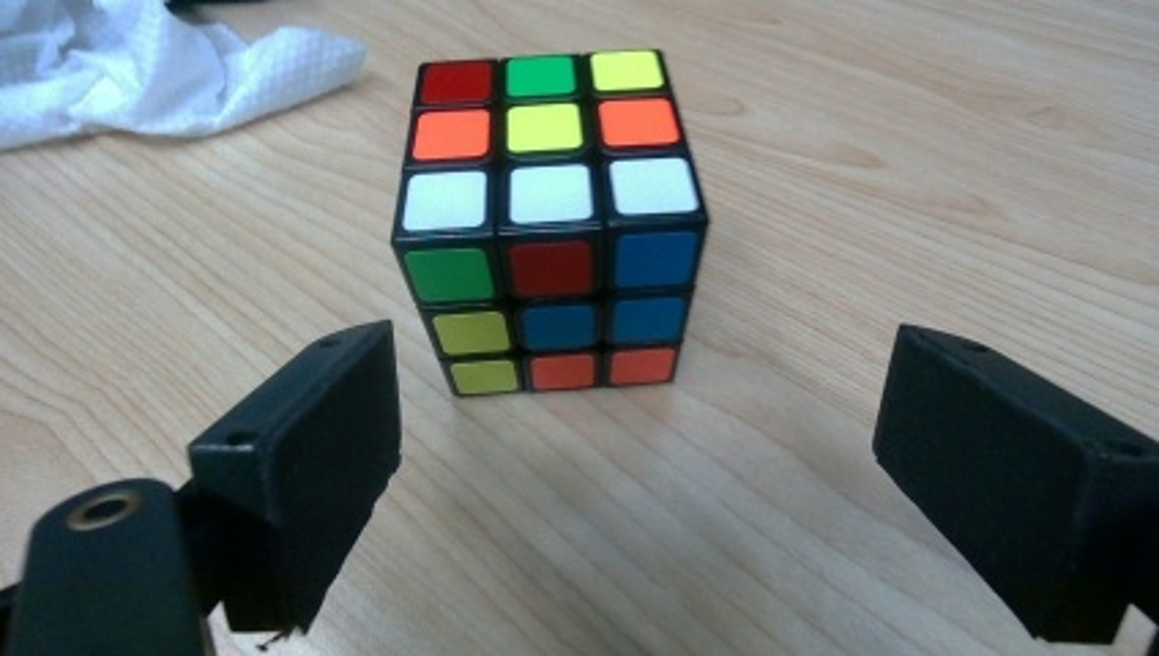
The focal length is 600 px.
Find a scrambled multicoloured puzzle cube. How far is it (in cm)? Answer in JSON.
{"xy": [553, 217], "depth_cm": 10.2}
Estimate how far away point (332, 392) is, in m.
0.075
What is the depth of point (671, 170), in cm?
10.1
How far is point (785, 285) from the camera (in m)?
0.165
